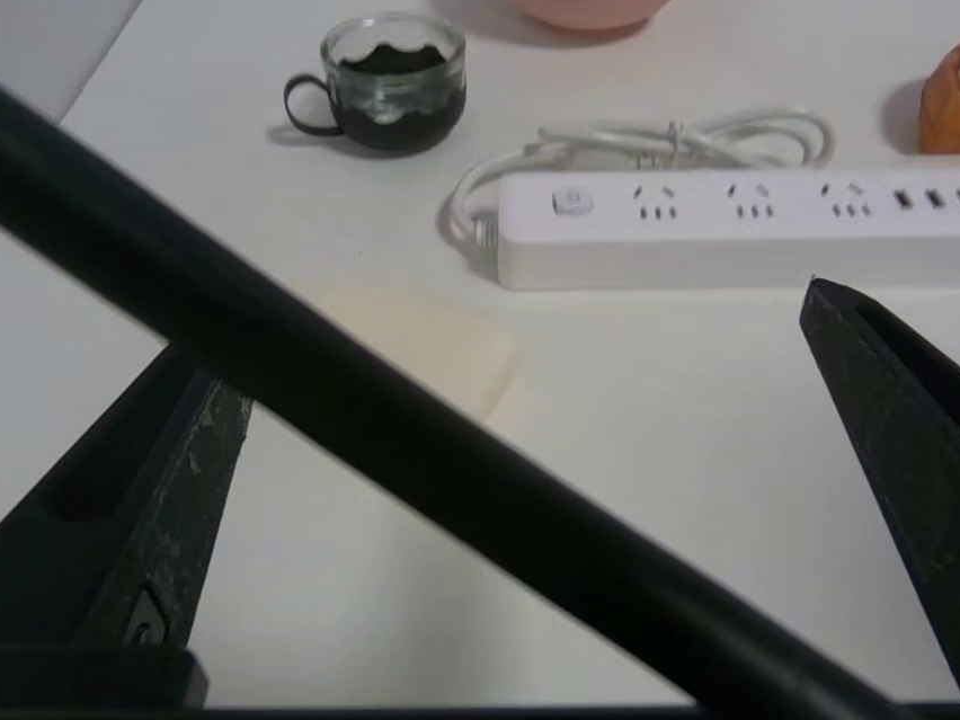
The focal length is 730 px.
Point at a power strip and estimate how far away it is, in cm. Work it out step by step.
Pixel: (933, 225)
Endpoints: (771, 170), (772, 286)
Size in the image = sqrt((772 - 771)**2 + (286 - 170)**2) = 116 px
Actual size ~ 5.3 cm
Distance = focal length * actual size / size in the image = 730 * 5.3 / 116 = 33.4 cm
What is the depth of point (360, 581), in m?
0.24
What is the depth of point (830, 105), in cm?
42.4
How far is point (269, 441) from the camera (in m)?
0.28
